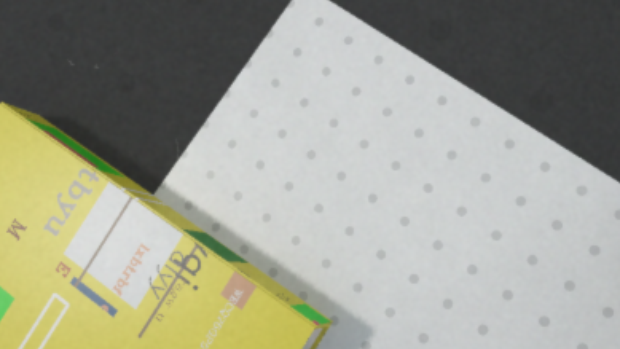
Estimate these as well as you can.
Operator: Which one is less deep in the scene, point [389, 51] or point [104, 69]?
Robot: Point [389, 51], I think.
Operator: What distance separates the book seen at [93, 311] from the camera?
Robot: It's 264 mm away.
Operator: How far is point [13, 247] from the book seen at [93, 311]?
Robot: Approximately 48 mm.
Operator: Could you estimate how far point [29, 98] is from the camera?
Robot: The depth is 323 mm.
